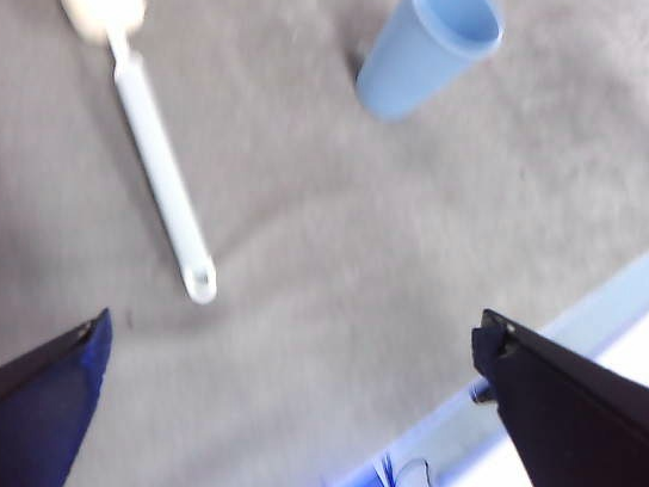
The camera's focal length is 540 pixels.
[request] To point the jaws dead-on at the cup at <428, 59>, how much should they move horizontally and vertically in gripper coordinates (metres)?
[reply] The in-plane displacement from the gripper axis to the cup at <428, 59> amounts to 0.099 metres right and 0.043 metres up.
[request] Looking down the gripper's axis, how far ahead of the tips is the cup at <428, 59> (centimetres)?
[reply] The gripper's remaining advance to be level with the cup at <428, 59> is 30.9 centimetres.
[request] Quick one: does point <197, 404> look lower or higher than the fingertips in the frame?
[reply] Point <197, 404> is lower in the frame.
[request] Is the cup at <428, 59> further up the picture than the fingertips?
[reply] Yes.
